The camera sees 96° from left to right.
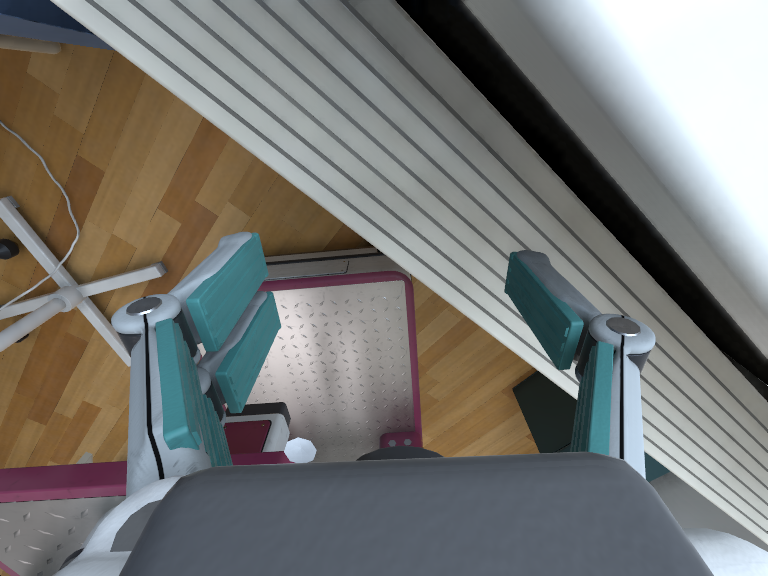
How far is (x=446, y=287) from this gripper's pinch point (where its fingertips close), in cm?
9.6

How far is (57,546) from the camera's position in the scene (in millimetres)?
348

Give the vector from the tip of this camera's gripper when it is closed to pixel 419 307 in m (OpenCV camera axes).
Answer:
(0.106, 0.059, 0.915)

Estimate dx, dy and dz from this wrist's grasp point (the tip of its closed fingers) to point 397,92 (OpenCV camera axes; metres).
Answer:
(0.005, -0.095, 0.033)

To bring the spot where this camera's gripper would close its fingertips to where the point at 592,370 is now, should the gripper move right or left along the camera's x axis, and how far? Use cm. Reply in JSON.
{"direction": "right", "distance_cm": 4.8}

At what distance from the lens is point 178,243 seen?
3.091ft

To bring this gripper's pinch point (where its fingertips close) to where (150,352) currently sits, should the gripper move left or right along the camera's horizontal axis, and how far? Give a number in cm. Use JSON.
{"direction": "left", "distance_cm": 5.1}

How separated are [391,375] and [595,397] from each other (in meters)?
0.816

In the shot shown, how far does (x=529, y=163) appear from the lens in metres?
0.183

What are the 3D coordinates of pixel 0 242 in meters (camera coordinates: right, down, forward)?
(-1.002, -0.119, 0.899)

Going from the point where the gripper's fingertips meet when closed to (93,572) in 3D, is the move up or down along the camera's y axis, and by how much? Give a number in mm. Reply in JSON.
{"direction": "down", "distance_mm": 29}

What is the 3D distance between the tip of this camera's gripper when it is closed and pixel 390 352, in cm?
71.1

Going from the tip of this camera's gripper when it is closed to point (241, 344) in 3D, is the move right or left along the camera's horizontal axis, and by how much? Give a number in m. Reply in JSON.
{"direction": "left", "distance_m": 0.049}

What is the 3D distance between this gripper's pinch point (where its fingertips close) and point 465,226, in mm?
90

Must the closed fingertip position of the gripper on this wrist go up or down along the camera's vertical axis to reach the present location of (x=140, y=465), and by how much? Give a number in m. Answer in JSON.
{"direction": "down", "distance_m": 0.027}

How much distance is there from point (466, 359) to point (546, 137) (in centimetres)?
93.4

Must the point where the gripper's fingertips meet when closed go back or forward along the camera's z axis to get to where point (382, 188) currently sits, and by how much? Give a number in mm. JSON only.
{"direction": "forward", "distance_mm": 57}

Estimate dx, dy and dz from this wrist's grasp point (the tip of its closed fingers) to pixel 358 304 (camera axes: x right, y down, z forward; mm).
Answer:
(-58, 36, 626)

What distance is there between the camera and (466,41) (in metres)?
0.259

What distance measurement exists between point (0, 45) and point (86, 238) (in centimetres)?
46.7
